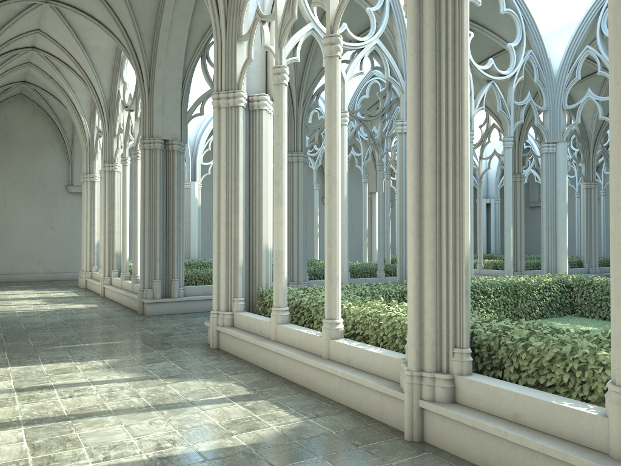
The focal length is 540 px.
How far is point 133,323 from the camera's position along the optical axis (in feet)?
36.2

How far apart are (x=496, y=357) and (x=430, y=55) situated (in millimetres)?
2645

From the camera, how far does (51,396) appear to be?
5.88 metres

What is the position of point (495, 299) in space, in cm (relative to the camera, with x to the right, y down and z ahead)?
(364, 131, 1061)

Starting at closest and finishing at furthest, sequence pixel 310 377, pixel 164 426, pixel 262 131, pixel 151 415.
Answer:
pixel 164 426
pixel 151 415
pixel 310 377
pixel 262 131

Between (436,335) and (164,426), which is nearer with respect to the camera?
(436,335)

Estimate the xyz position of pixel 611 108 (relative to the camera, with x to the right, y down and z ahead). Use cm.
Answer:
(193, -79, 344)

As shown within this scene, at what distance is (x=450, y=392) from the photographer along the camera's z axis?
14.6ft

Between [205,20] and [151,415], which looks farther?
[205,20]

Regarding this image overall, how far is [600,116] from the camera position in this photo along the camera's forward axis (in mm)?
12064

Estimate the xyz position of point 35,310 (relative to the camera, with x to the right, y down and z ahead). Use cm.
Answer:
(-665, 189, 1301)

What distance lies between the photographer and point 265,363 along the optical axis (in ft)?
23.4

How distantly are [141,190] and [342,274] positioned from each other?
5526 mm

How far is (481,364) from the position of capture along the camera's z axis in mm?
4760

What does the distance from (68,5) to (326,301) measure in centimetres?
1144

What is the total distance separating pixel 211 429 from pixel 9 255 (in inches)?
817

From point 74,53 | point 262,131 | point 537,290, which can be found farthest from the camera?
point 74,53

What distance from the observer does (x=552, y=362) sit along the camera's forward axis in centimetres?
439

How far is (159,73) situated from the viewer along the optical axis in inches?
487

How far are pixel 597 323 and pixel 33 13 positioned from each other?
50.7 ft

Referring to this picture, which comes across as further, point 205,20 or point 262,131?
point 205,20

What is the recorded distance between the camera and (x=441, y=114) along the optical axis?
4603mm

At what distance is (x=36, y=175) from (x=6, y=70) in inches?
226
